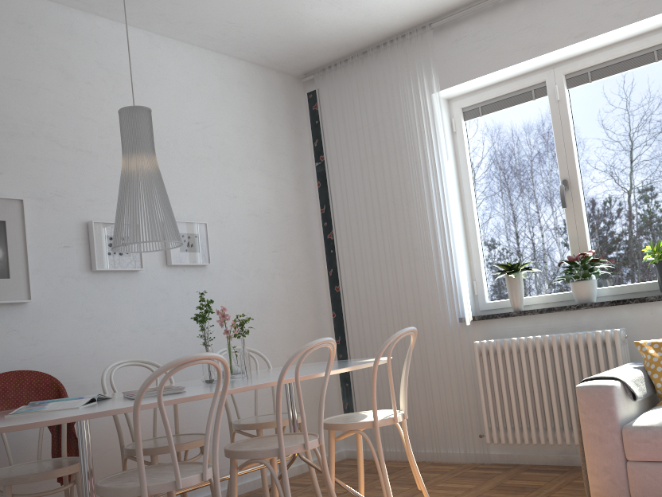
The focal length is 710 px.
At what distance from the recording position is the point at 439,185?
4.64m

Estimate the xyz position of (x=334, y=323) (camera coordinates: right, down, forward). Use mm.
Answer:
(27, 568, 5306)

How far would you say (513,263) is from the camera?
184 inches

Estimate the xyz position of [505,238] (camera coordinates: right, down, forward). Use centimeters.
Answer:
(116, -6, 471)

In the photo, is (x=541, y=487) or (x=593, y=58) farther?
(x=593, y=58)

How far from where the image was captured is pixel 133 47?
4291 mm

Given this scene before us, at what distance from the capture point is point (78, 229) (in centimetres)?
379

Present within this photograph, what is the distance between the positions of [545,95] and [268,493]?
2.96m

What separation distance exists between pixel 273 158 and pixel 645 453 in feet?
10.5

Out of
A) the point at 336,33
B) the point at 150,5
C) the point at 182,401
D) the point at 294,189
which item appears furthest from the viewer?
the point at 294,189

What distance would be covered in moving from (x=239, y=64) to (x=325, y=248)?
1.47 m

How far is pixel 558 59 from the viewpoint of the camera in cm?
443

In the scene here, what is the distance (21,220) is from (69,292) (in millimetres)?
450

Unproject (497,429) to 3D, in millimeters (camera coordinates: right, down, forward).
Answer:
(1005, 1092, 4235)

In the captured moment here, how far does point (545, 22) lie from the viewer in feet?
14.2

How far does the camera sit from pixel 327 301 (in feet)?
17.5

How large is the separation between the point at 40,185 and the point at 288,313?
1.94m

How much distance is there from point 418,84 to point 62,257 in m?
2.53

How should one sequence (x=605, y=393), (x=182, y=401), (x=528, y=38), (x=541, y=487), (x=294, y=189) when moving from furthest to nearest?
(x=294, y=189) > (x=528, y=38) > (x=541, y=487) > (x=605, y=393) > (x=182, y=401)

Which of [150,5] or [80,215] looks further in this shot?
[150,5]

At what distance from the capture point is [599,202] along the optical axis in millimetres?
4339

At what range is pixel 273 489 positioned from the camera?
10.0 ft

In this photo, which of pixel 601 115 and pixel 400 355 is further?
pixel 400 355
